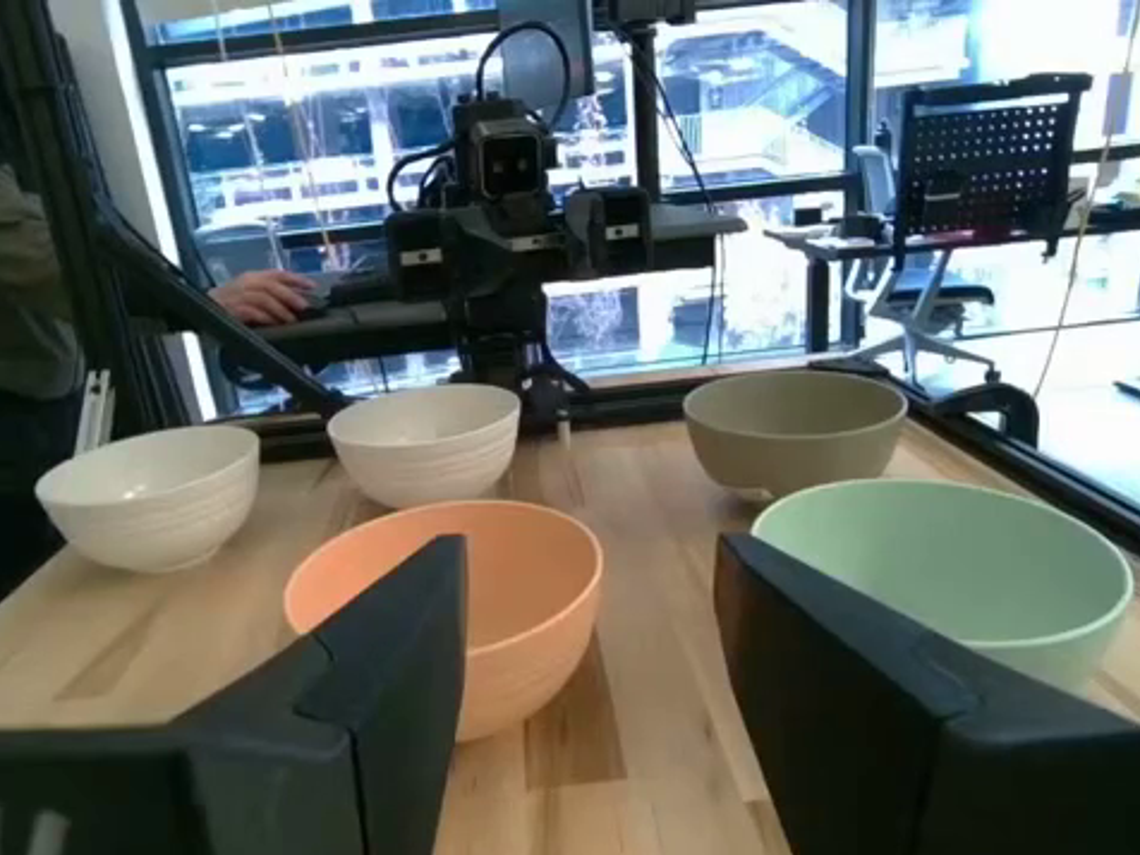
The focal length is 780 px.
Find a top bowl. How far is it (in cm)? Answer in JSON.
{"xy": [834, 410], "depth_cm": 59.1}
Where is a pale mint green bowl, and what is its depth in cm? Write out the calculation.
Pixel: (956, 552)
Edges: (827, 486), (1116, 630)
Apparent size = sqrt((1116 - 827)^2 + (630 - 486)^2) = 323 px
Actual size ≈ 15.0 cm
Distance = focal length * actual size / apparent size = 780 * 15.0 / 323 = 36.2 cm
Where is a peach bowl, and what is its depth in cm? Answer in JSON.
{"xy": [537, 554], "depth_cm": 41.5}
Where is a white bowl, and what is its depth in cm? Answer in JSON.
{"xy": [147, 501], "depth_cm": 50.2}
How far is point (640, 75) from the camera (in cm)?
145.2
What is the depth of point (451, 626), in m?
0.090
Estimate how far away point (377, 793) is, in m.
0.064
